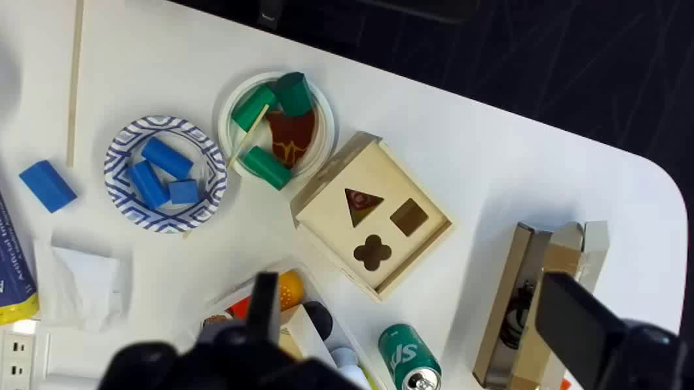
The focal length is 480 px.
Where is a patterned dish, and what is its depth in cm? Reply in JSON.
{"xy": [116, 177], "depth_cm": 62.0}
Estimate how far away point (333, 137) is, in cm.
64.9
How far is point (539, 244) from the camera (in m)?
0.70
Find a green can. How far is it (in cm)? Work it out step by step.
Location: (408, 356)
Edges: (388, 370), (431, 351)
Size in pixels = √((431 - 388)² + (370 - 351)²) = 47 px
Actual size ≈ 6.9 cm
Distance from the camera = focal length · actual size / size in pixels = 480 · 6.9 / 47 = 70.5 cm
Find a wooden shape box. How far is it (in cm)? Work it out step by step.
Location: (376, 220)
Edges: (324, 168), (417, 259)
Size in pixels = √((417 - 324)² + (259 - 168)²) = 130 px
Actual size ≈ 17.9 cm
Distance from the camera = focal length · actual size / size in pixels = 480 · 17.9 / 130 = 66.1 cm
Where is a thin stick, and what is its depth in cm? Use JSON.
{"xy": [74, 85], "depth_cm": 60.7}
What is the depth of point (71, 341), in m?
0.70
